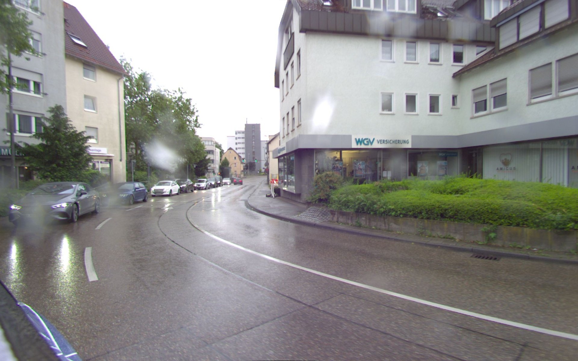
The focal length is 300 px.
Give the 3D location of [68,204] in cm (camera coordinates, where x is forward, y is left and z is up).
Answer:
(1137, 819, -92)

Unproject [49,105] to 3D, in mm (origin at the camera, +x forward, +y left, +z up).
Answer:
(20825, 16317, 5022)

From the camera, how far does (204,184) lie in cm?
4347

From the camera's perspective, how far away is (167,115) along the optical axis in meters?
39.3

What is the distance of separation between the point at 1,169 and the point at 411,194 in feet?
97.2

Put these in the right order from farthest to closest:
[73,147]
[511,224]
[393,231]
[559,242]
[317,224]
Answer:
[73,147] → [317,224] → [393,231] → [511,224] → [559,242]

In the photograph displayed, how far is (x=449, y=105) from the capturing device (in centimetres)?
1704

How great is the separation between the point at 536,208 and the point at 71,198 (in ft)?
47.8

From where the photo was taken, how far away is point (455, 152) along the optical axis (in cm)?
1715

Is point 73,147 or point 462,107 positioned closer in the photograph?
point 462,107

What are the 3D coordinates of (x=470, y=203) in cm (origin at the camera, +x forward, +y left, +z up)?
(728, -450, -58)

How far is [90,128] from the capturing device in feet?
86.6

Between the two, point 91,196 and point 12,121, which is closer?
point 91,196

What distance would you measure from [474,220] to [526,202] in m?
1.07

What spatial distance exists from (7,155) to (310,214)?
64.2ft

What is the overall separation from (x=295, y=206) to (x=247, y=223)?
468 centimetres

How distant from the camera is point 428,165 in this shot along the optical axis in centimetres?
1704

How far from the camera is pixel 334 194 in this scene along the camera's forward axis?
11.4 meters

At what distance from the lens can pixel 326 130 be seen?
1583 cm

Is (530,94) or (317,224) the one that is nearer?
(317,224)

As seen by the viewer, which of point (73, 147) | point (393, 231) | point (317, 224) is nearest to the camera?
point (393, 231)

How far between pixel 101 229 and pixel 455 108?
59.6ft

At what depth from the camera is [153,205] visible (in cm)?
1866
